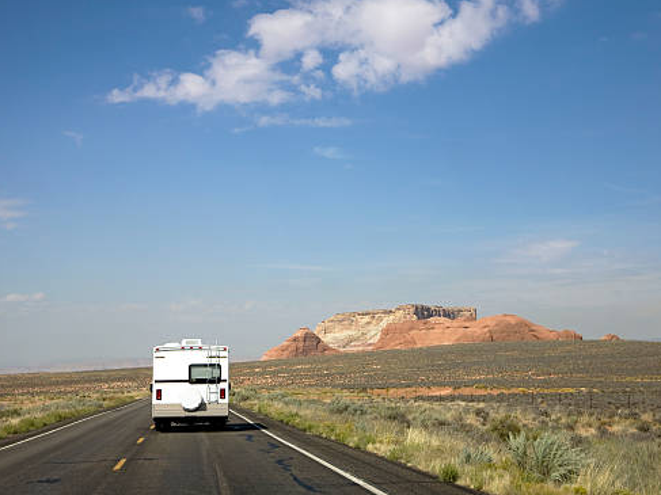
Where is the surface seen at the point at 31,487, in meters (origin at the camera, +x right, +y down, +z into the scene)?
(-4.90, 3.94, 10.10)

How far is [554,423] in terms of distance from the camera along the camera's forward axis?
2348 centimetres

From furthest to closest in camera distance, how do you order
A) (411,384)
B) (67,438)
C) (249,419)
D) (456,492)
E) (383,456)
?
(411,384) → (249,419) → (67,438) → (383,456) → (456,492)

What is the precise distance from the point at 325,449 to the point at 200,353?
6.68 metres

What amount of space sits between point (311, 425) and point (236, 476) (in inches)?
411

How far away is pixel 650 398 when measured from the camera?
115 ft

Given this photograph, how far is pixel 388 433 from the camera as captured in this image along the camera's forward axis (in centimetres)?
1702

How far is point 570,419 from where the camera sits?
963 inches

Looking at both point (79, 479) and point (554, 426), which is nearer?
point (79, 479)

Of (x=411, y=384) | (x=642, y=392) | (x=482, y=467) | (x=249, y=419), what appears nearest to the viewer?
(x=482, y=467)

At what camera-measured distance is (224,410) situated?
66.3 feet

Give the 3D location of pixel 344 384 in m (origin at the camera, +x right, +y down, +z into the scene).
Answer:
(1.55, 15.74, 70.14)

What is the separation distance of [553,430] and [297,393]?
35.9m

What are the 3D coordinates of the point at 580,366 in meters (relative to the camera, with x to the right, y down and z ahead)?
(28.44, 13.65, 69.54)

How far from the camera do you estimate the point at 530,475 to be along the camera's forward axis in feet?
32.3

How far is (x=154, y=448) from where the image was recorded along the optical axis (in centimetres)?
1578

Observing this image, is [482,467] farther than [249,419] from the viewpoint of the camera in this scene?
No

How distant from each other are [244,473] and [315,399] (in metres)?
33.2

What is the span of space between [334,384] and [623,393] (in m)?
38.3

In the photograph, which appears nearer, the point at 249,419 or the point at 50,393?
the point at 249,419

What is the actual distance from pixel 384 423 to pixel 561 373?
164ft

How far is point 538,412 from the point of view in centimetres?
2755

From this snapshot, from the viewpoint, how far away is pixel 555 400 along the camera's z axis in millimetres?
35391
